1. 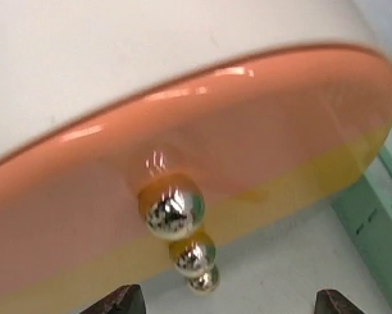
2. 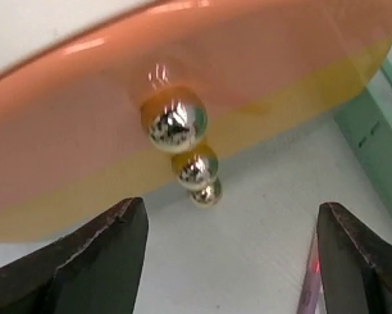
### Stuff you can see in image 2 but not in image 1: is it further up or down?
down

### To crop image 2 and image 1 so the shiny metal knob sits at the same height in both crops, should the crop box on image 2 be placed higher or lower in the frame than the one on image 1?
higher

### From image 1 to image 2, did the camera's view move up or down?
down

